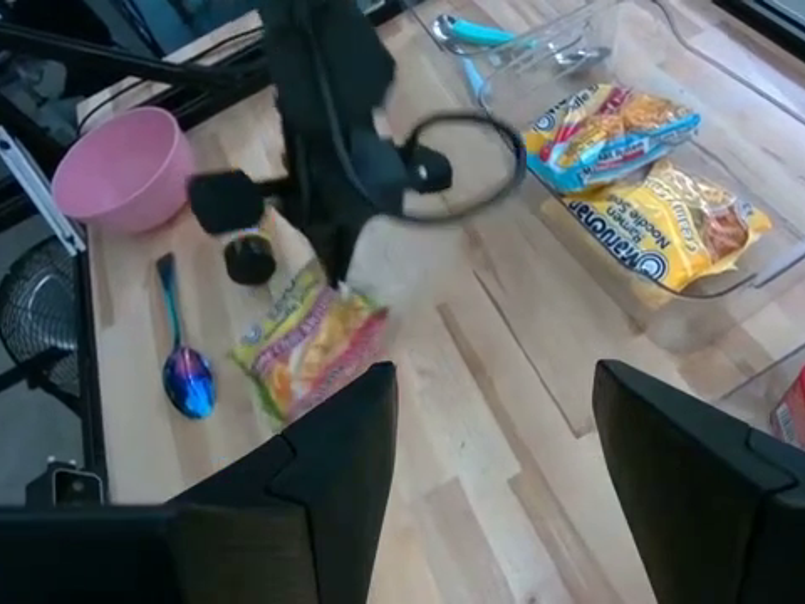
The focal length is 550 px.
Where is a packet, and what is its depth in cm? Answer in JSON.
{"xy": [312, 349], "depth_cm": 43.2}
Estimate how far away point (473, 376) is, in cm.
43.0
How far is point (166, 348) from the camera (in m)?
0.518
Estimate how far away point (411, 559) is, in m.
0.376
